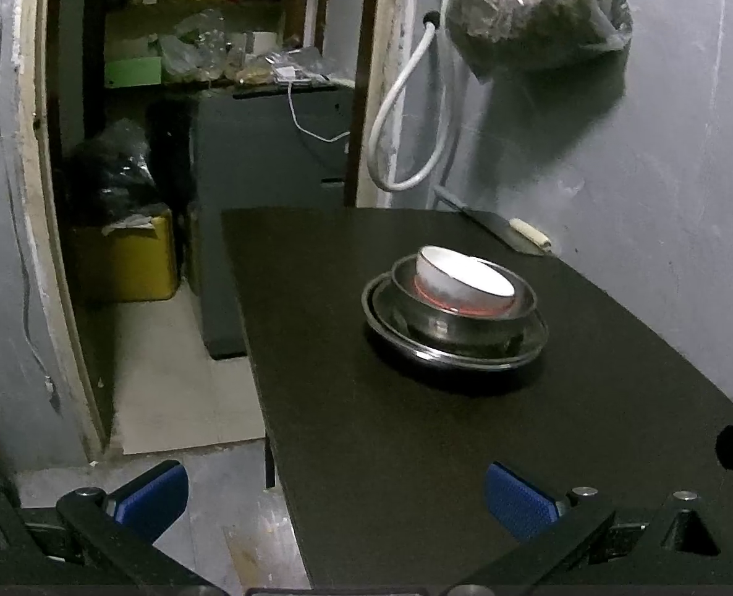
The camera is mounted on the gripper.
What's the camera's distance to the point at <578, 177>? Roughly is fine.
62 centimeters
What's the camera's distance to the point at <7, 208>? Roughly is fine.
70 centimeters
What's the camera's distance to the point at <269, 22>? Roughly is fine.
181 centimeters
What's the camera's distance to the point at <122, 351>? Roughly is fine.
147 centimeters
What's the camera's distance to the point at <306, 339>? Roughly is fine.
39 centimeters
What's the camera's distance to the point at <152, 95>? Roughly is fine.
173 centimeters
